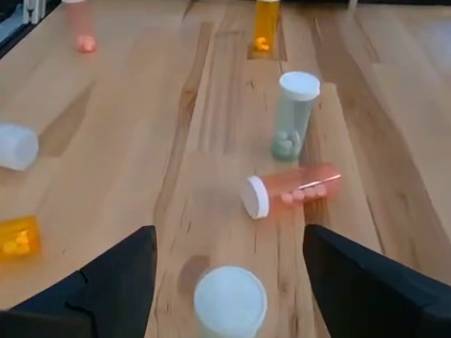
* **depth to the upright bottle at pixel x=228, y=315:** 0.12 metres
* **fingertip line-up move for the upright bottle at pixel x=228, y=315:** 0.00 metres to the left, then 0.03 metres down
